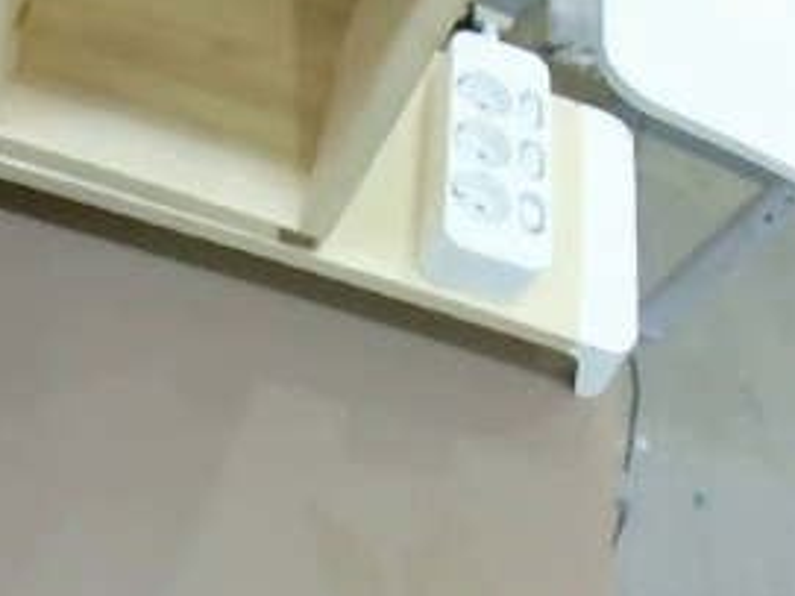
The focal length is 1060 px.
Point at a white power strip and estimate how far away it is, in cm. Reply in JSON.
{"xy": [488, 212], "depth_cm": 59.5}
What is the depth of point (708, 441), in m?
1.859
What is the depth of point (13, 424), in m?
0.561
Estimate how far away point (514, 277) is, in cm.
59.5
